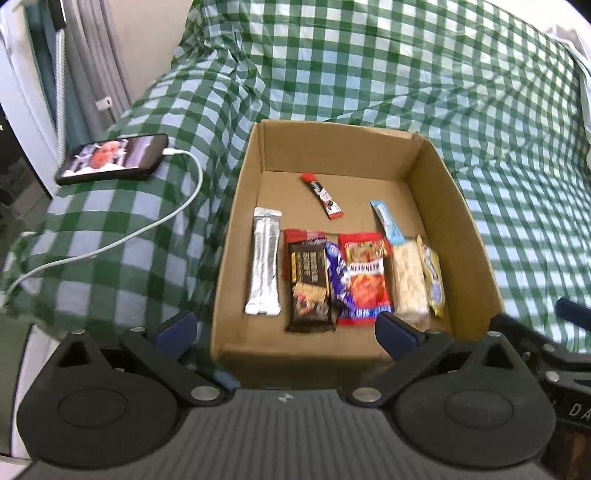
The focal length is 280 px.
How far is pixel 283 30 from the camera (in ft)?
1.60

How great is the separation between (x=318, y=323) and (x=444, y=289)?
0.600ft

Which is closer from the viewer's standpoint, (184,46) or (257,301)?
(257,301)

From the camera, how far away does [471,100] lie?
50.1 centimetres

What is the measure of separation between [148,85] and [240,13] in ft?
1.66

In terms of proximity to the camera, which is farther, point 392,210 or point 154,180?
point 392,210

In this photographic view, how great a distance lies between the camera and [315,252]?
335 mm

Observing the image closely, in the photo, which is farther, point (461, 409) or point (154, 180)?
point (154, 180)

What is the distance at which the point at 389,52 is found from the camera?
497mm

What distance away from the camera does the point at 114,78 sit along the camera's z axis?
65.1cm

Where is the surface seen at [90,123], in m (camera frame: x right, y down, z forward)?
(-0.567, -0.354, 0.580)

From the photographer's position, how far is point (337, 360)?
197mm

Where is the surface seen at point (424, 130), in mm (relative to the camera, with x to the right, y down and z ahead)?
(321, -274, 549)

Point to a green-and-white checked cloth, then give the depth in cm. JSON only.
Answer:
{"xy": [369, 74], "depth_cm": 53.8}

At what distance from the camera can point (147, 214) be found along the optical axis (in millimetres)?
266

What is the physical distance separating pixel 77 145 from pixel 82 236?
23.84 inches

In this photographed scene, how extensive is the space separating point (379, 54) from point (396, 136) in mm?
309

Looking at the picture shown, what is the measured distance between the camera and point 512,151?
0.55m
